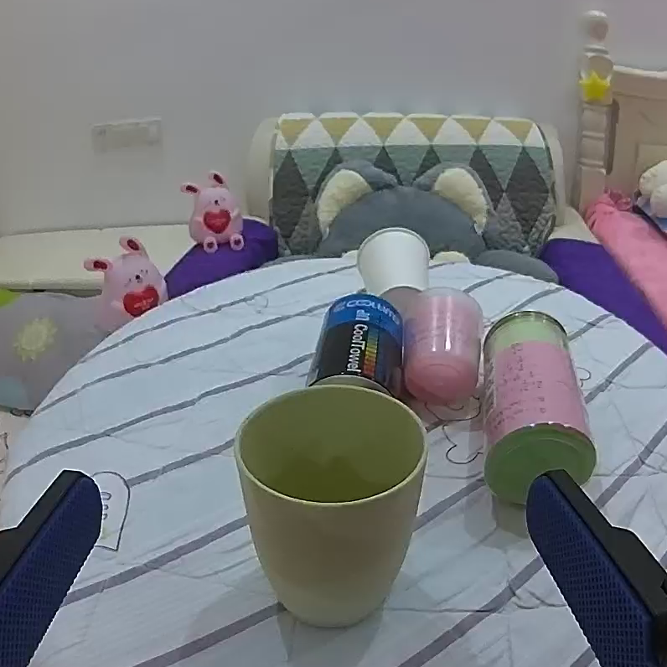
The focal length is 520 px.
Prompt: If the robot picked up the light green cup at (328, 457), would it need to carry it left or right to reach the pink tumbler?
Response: Right

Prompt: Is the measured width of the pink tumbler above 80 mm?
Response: Nope

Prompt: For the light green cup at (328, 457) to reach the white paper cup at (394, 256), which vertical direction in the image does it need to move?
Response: Up

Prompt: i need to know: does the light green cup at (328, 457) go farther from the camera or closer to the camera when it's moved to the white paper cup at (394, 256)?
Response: Farther

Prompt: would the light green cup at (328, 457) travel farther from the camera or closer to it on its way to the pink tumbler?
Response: Farther

